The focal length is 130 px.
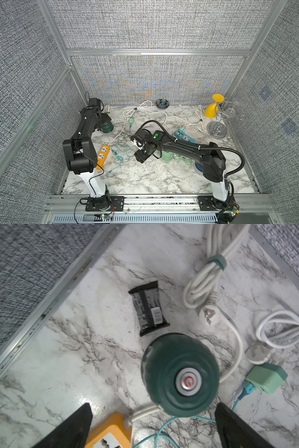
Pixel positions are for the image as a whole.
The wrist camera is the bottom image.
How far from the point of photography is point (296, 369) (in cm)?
25.6

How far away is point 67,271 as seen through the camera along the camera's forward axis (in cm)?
24.8

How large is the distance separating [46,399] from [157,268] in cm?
28.2

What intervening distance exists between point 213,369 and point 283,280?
0.900 ft

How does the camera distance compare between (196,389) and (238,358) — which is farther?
(238,358)

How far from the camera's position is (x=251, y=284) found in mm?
241

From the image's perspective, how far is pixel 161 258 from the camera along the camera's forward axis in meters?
0.222

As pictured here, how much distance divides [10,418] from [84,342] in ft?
0.546

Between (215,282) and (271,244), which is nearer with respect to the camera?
(215,282)

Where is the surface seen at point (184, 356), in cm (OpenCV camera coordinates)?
(3.3, 1.9, 11.8)

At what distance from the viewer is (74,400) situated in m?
0.214

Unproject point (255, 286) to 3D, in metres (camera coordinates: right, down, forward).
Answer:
(0.205, -0.089, 0.242)

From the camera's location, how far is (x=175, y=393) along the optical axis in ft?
0.385

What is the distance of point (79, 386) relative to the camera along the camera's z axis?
214 mm

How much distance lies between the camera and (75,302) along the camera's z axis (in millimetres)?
210

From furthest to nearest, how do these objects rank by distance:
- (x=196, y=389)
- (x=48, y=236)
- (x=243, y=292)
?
(x=243, y=292)
(x=48, y=236)
(x=196, y=389)

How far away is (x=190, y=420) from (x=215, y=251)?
0.288 m
